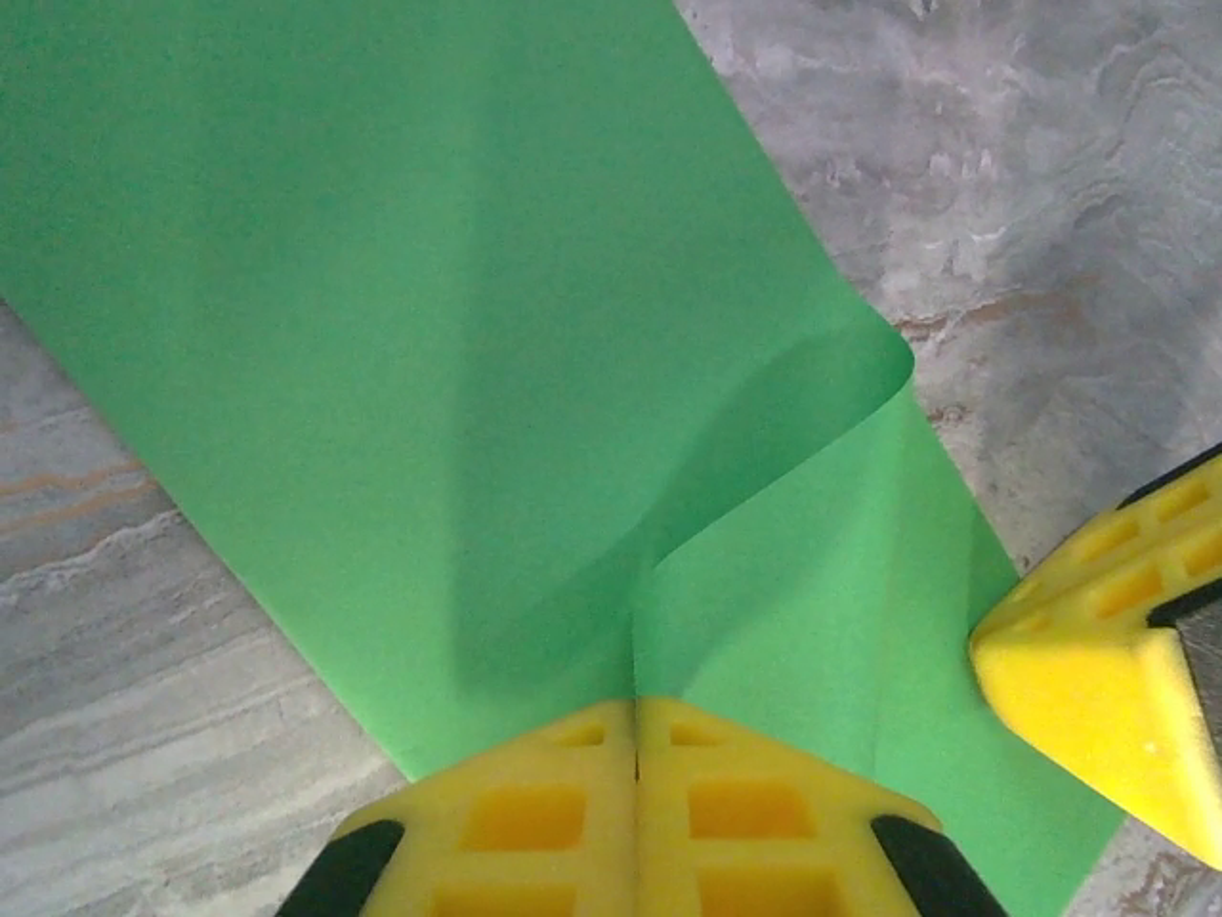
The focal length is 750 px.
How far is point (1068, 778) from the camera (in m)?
0.135
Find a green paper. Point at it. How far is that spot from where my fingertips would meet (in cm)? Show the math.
Where the fingertips would meet: pixel (630, 741), depth ≈ 9.3 cm
Green paper: pixel (447, 295), depth ≈ 9.8 cm
Forward = object depth - fingertip depth = 9.8 - 9.3 = 0.5 cm
Right of the fingertips ≈ -2.4 cm
Down from the fingertips ≈ -5.7 cm
Straight-line distance = √(forward² + right² + down²) = √(0.5² + (-2.4)² + (-5.7)²) = 6.2 cm
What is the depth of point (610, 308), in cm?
10.7
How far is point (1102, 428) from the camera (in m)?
0.147
